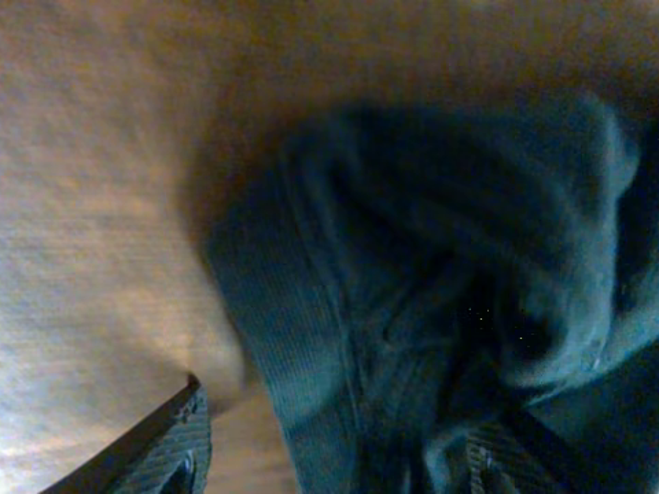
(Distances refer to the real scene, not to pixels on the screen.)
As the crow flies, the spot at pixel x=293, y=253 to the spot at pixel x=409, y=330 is 1.1 in.
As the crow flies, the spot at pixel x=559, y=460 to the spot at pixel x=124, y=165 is 3.1 in.
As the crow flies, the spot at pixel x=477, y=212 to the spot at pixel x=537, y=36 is 1.6 in.
